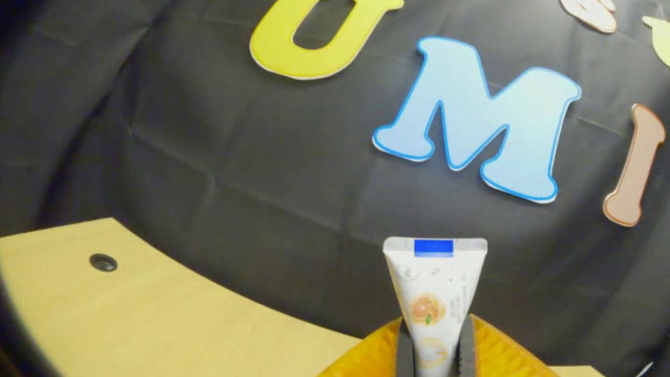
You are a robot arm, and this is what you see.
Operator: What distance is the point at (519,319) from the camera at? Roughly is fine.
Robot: That's 54 centimetres.
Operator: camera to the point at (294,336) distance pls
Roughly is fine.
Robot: It's about 48 centimetres away.
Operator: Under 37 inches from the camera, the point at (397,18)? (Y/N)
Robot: Y.
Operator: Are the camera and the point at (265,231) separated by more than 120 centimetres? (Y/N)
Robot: N.
